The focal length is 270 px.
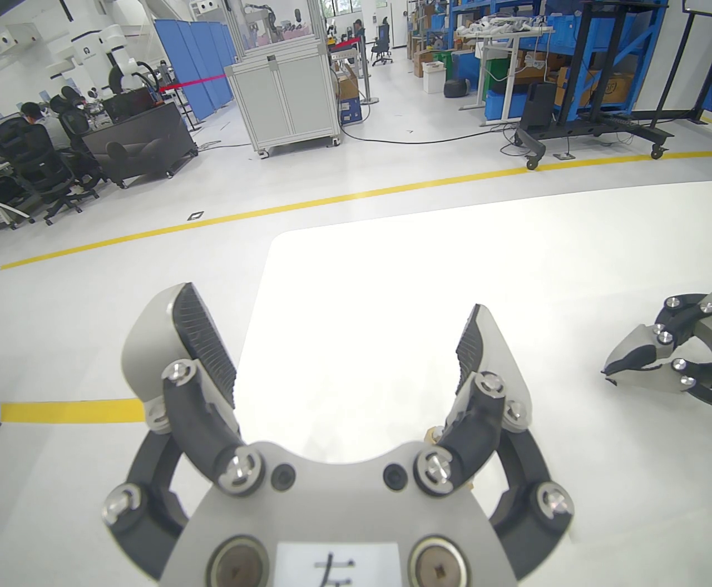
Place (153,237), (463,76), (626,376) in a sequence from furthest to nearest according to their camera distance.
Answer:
(463,76) → (153,237) → (626,376)

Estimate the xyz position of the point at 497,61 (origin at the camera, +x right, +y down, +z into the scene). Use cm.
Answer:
(153.2, -235.9, 252.3)

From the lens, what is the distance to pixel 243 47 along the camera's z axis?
219.8 cm

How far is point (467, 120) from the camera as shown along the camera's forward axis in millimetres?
2711

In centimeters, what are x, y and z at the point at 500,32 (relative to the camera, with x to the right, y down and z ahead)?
(127.6, -217.3, 201.6)

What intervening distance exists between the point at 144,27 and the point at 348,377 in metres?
8.806

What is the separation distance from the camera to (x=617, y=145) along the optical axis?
75.30 inches

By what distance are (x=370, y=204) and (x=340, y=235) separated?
151.6cm

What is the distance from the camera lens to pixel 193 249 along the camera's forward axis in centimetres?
182.2

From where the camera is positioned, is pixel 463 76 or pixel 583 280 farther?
pixel 463 76

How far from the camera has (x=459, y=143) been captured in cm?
233.1

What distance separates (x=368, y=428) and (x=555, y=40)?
128.08 inches

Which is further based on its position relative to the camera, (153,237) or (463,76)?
(463,76)

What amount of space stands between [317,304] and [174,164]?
155.28 inches

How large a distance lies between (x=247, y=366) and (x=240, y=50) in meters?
3.042

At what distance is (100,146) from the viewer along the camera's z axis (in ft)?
8.672

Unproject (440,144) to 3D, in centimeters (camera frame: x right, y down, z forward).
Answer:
(85.7, -137.1, 238.6)

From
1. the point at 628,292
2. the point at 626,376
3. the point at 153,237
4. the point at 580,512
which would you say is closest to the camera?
the point at 580,512

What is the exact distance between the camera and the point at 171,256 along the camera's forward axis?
181.0cm

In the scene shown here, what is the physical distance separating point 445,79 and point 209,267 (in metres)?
4.146

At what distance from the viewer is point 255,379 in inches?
11.04

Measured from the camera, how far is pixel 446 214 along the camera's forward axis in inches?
17.16

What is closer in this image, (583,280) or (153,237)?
(583,280)
